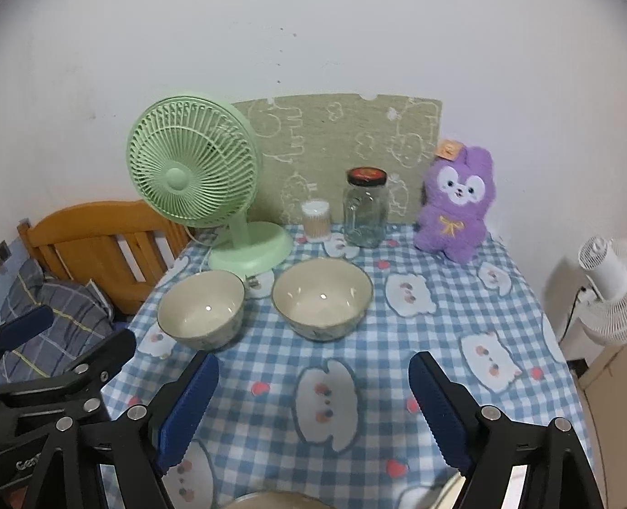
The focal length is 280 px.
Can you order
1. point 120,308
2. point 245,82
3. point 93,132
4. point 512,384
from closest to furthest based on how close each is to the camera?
1. point 512,384
2. point 245,82
3. point 93,132
4. point 120,308

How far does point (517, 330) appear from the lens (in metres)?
0.33

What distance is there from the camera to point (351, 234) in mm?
523

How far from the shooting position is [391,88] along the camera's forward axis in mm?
433

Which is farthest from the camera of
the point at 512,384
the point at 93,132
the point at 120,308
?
the point at 120,308

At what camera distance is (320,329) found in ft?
0.98

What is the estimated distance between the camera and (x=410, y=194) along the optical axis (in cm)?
55.1

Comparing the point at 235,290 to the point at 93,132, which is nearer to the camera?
the point at 235,290

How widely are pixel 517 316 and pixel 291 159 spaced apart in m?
0.50

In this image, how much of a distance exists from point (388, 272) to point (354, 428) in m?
0.27

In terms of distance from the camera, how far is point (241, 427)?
263 mm

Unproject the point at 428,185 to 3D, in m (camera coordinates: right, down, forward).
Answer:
(0.214, -0.132, 0.483)

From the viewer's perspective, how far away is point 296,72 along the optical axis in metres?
0.44

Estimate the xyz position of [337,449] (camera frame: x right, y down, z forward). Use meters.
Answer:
(0.025, 0.200, 0.237)

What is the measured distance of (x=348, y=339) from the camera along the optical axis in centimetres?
35.9

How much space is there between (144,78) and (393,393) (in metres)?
0.73

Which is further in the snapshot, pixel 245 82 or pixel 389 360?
pixel 245 82

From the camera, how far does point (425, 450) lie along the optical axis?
222 mm

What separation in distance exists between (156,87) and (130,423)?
63.4 centimetres

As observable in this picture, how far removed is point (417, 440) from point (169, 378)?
320 millimetres

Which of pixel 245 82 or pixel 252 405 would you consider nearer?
pixel 252 405

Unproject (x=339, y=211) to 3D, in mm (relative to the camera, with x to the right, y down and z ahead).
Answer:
(55, -93, 594)

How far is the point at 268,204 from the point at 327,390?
42.2 cm
